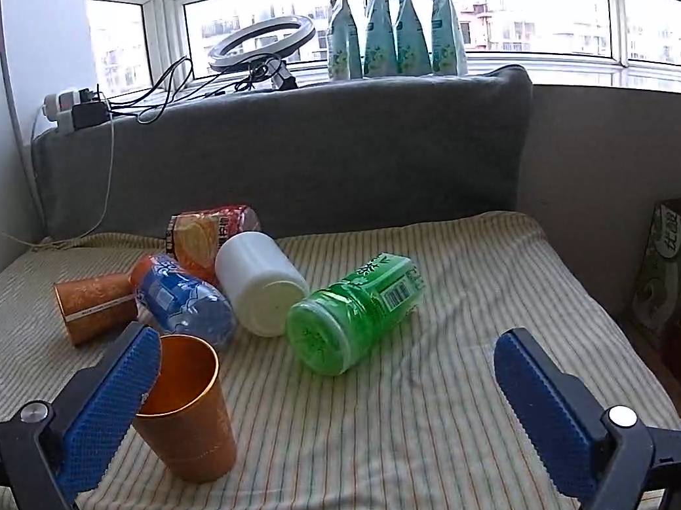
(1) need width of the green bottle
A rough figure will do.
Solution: About 6 cm
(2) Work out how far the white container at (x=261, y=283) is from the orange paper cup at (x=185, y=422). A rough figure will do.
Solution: About 16 cm
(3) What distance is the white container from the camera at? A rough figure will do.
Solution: About 34 cm
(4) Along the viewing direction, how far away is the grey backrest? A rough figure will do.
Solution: About 55 cm
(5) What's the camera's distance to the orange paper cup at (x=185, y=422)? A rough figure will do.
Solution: About 19 cm
